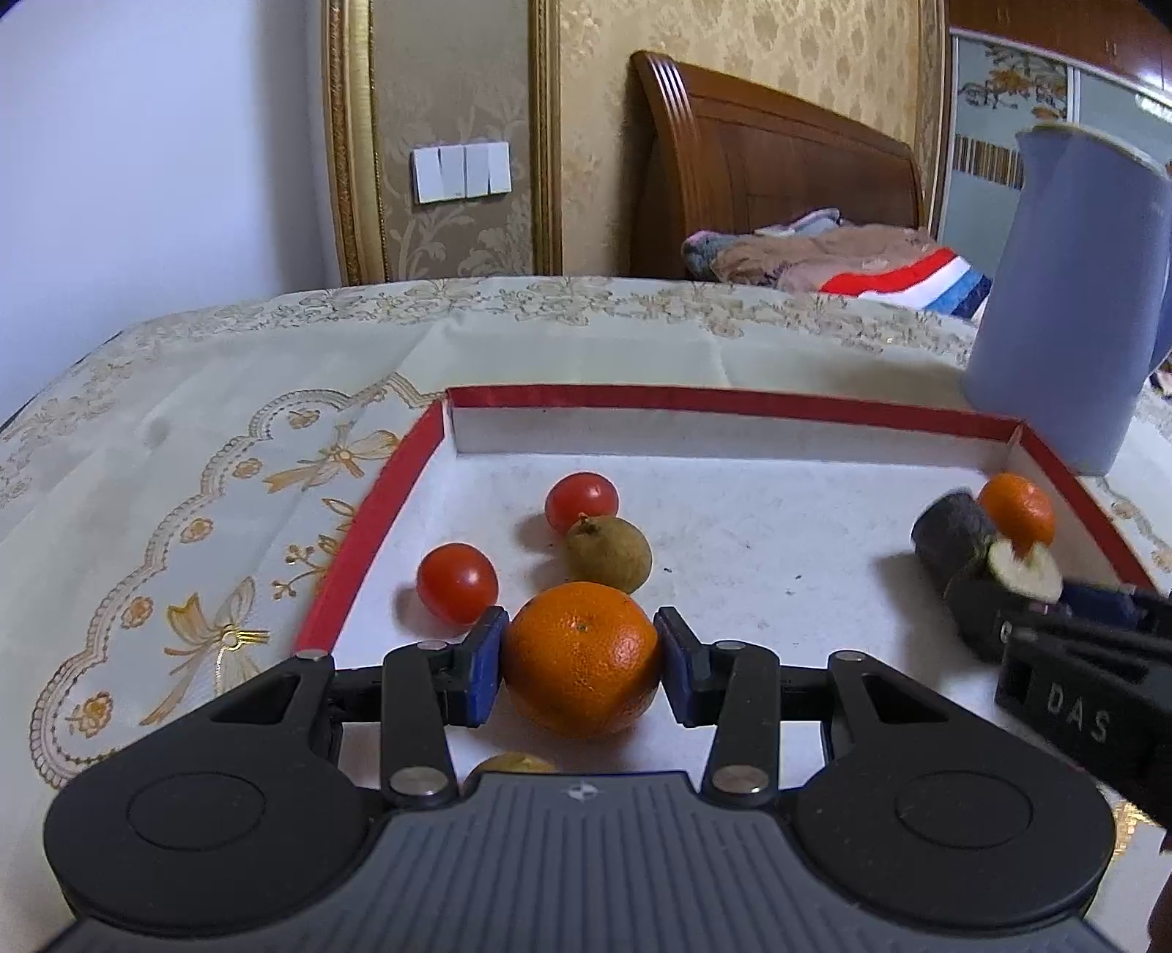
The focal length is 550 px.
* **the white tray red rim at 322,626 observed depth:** 14 cm
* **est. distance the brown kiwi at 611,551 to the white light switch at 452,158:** 81 cm
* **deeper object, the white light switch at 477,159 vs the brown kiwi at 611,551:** the white light switch
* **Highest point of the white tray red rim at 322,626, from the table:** 3 cm
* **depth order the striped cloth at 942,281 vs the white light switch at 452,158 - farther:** the striped cloth
